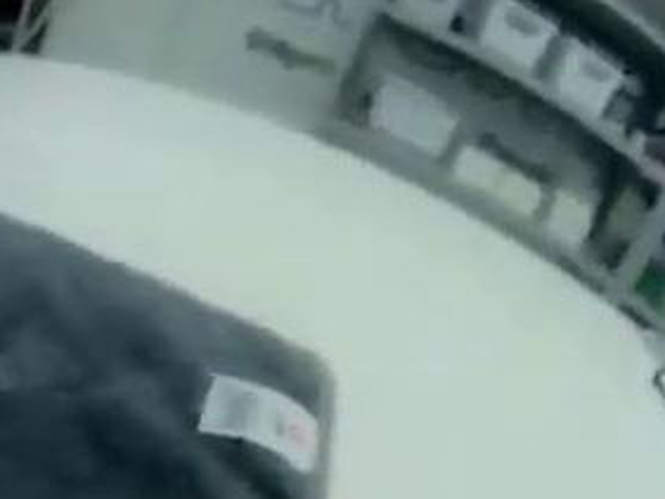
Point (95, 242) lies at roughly 289 mm from the camera.
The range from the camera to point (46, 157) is 400 mm.
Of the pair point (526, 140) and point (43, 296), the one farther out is point (526, 140).
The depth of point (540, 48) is 1834 mm.
